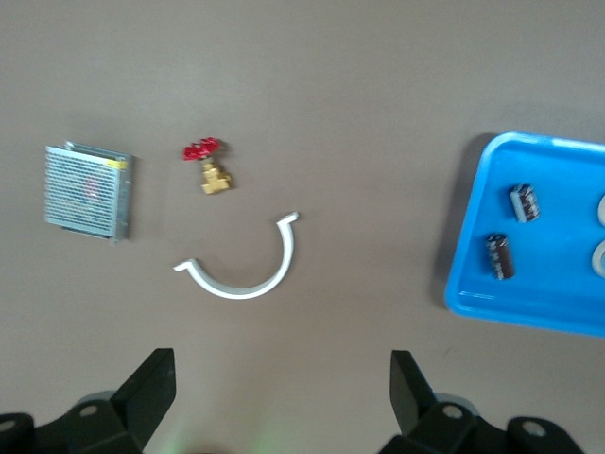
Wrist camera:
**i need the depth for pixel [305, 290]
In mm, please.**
569 millimetres.

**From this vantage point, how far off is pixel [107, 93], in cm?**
51.0 centimetres.

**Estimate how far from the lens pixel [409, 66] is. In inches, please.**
18.9 inches.

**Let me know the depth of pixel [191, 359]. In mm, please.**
613 millimetres.

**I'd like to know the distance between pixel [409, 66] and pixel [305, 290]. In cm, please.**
35.0 centimetres.

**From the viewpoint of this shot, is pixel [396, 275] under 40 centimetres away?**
No.

